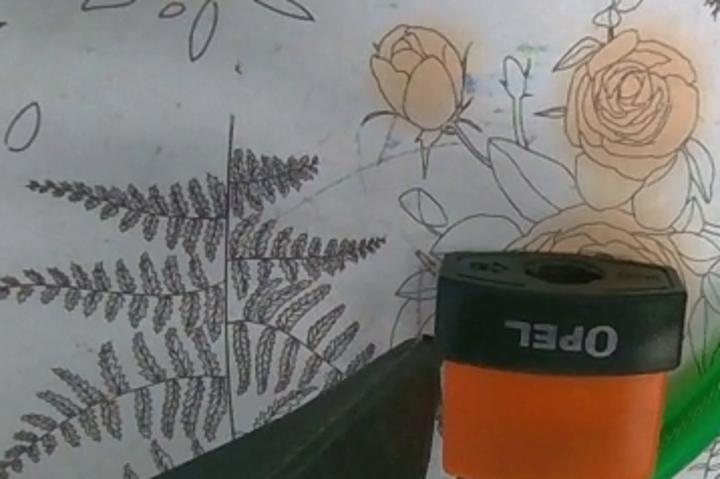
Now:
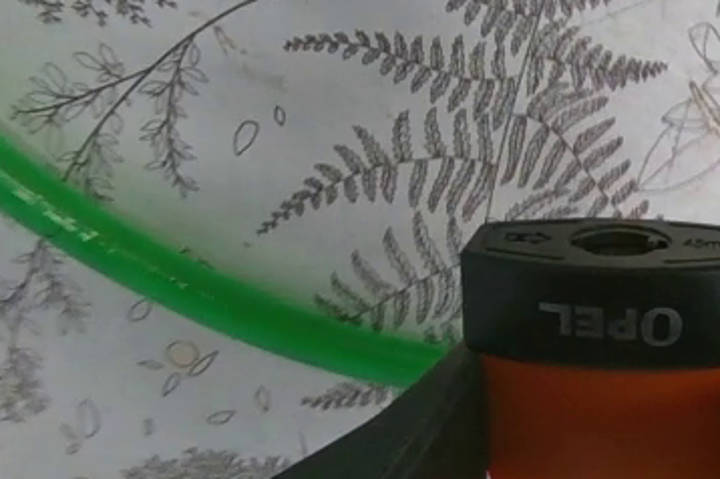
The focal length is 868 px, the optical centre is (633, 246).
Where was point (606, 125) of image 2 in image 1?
[336, 313]
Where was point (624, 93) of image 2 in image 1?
[346, 276]
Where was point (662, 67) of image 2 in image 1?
[380, 241]
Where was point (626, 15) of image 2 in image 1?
[324, 196]
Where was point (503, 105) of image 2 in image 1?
[216, 315]
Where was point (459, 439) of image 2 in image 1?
on the gripper
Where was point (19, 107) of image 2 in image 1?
out of view
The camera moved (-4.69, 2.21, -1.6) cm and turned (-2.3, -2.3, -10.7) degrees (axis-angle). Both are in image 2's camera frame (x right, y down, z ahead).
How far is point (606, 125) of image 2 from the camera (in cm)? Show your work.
Match in image 1: (336, 313)
Lens distortion: small
Without the rotation = (336, 313) rotated by (2.3, 2.3, 10.7) degrees = (371, 225)
Disparity in x = 371 - 606 = -235 px
Pixels from centre = 371 - 633 = -262 px
Depth = (focal length * move right - pixels from centre * move ahead) / disparity = (868 * (-4.69) - (-262) * (-1.6)) / (-235) = (-4070.92 - 419.2) / (-235) = -4490.12 / (-235) = 19.1 cm
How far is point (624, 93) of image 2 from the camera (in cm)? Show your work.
Match in image 1: (346, 276)
Lens distortion: small
Without the rotation = (346, 276) rotated by (2.3, 2.3, 10.7) degrees = (386, 191)
Disparity in x = 386 - 624 = -238 px
Pixels from centre = 386 - 633 = -247 px
Depth = (focal length * move right - pixels from centre * move ahead) / disparity = (868 * (-4.69) - (-247) * (-1.6)) / (-238) = (-4070.92 - 395.2) / (-238) = -4466.12 / (-238) = 18.8 cm
